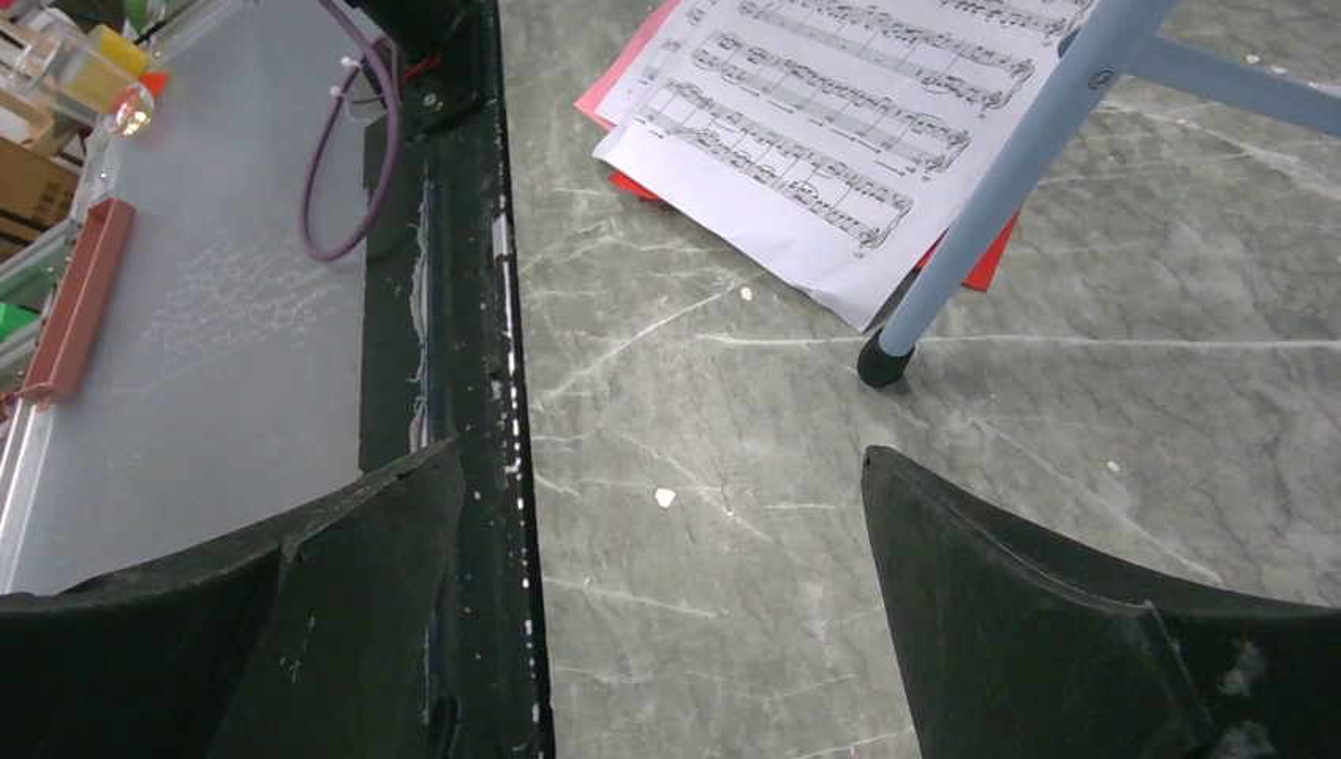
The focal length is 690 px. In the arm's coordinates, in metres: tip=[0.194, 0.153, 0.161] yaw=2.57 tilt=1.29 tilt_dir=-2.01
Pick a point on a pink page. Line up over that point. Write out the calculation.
Pink page: at (593, 95)
Going straight down, the gripper lands at: (831, 554)
Error right in the image ~ -0.129 m
Error up in the image ~ 0.296 m
Image right, in the arm's axes = (cos(yaw), sin(yaw)) = (cos(2.57), sin(2.57)) = (-0.841, 0.541)
Image up, in the arm's axes = (-sin(yaw), cos(yaw)) = (-0.541, -0.841)
Move = error right * image right + error up * image up = -0.129 * (-0.841, 0.541) + 0.296 * (-0.541, -0.841) = (-0.052, -0.319) m
Goal = tip + move = (0.194, 0.153) + (-0.052, -0.319) = (0.142, -0.166) m
Distance to move = sqrt((-0.052)**2 + (-0.319)**2) = 0.323 m
Lined up to begin with (within 0.02 m)? 0.323 >= 0.02, so no
